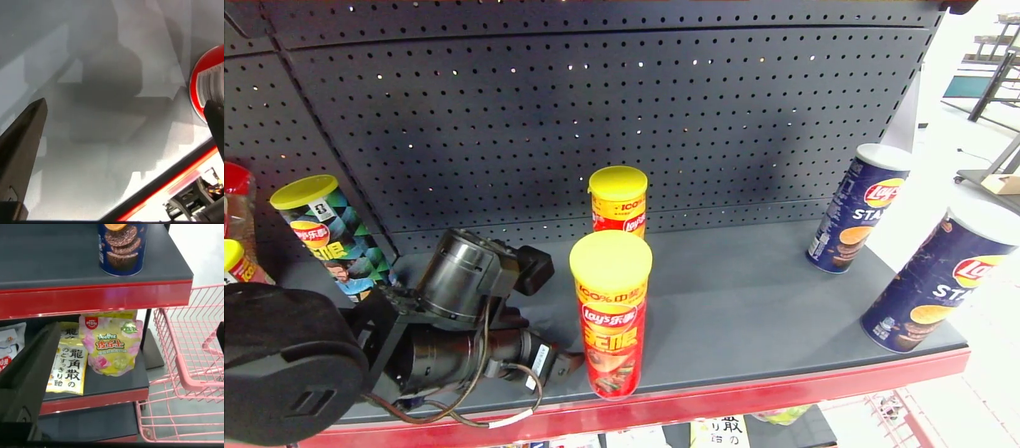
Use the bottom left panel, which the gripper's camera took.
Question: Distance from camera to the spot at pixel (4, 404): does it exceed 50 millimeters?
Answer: Yes

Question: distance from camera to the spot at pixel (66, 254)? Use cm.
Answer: 32.4 centimeters, roughly.

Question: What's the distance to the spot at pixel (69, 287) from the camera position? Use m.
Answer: Around 0.281 meters.

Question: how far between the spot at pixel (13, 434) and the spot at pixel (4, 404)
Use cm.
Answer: I get 1.4 centimeters.

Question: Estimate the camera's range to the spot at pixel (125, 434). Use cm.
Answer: 92.0 centimeters from the camera.

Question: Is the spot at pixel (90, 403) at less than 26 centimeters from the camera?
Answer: No

